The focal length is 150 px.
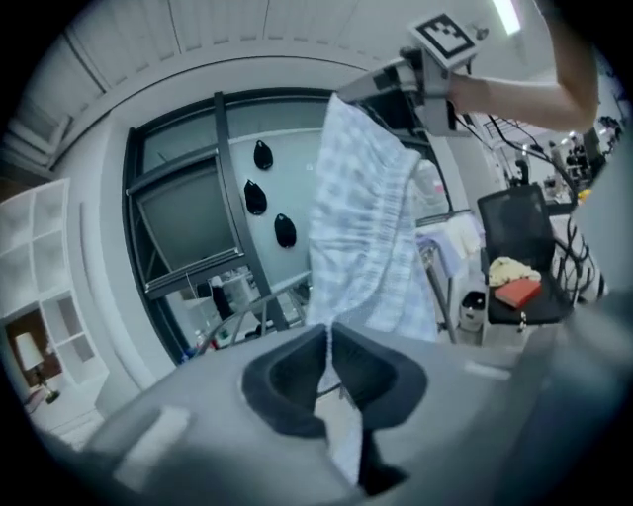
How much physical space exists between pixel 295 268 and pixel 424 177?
115.0cm

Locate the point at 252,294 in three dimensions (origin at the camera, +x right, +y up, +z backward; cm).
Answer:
(-54.3, -33.6, -108.1)

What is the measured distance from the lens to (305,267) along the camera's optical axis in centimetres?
114.5

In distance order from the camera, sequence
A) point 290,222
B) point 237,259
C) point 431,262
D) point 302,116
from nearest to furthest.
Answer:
1. point 431,262
2. point 237,259
3. point 290,222
4. point 302,116

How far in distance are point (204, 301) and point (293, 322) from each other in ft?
2.46

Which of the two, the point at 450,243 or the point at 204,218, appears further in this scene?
the point at 204,218

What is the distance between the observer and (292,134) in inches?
43.58

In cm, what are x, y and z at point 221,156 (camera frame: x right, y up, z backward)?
(-71.1, 66.2, -83.3)

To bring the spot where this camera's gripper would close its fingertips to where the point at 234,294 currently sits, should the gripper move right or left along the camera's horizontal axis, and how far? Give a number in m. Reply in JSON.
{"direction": "left", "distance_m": 0.710}

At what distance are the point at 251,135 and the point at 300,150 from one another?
43.0 cm

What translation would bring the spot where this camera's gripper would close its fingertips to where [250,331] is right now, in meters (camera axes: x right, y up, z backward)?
(-0.616, -0.632, -1.001)

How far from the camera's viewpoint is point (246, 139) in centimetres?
98.5

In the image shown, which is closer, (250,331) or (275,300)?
(275,300)

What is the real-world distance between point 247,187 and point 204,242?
0.59 m

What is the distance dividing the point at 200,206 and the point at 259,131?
2.686 feet

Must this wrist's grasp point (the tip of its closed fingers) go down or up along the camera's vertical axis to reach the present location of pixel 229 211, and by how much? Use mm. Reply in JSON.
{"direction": "up", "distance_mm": 309}

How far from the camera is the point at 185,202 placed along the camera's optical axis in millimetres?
902

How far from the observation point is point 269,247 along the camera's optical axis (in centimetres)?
105.9

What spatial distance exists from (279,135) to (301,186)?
51.1cm

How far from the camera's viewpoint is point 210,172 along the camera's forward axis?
3.021 feet

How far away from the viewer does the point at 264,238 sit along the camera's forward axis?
3.437 ft

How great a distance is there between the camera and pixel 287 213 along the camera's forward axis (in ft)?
3.62

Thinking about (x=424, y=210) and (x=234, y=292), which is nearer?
(x=424, y=210)

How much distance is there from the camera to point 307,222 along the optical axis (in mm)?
1153

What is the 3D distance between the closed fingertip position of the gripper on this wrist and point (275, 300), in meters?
0.97

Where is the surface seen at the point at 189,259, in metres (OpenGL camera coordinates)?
(-1.130, -0.073, -1.030)

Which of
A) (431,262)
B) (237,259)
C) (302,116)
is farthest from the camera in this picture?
(302,116)
